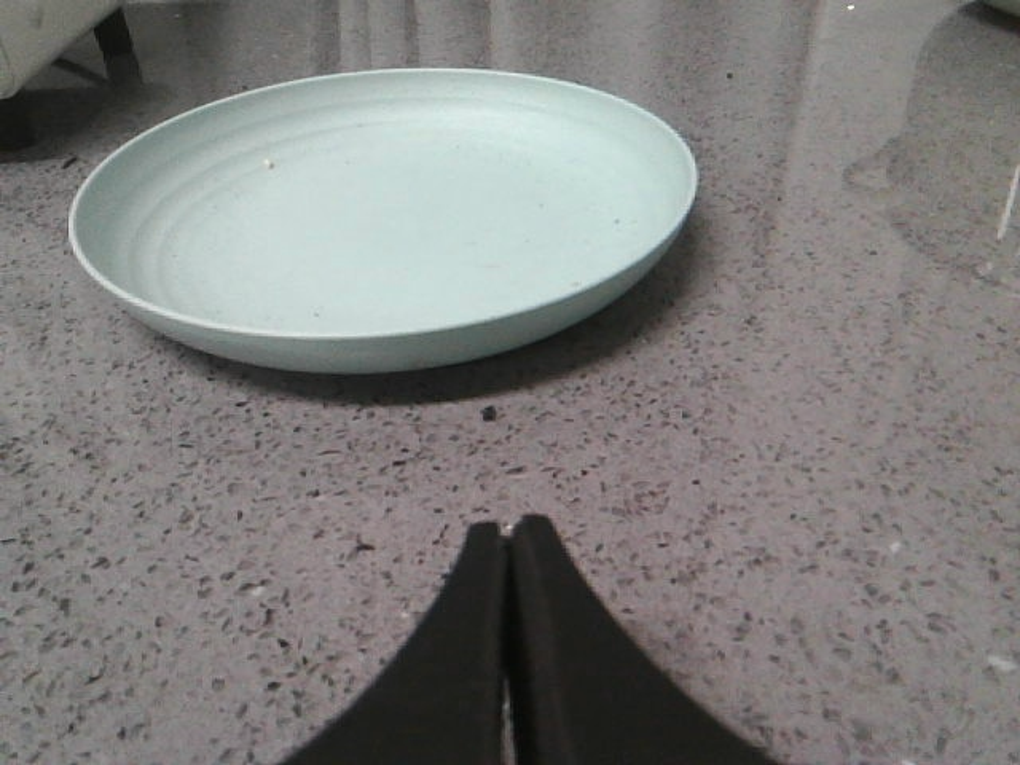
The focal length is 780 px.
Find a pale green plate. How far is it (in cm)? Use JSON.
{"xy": [381, 206], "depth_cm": 29.4}
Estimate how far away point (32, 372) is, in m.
0.223
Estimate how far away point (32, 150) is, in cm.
35.5
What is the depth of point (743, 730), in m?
0.138
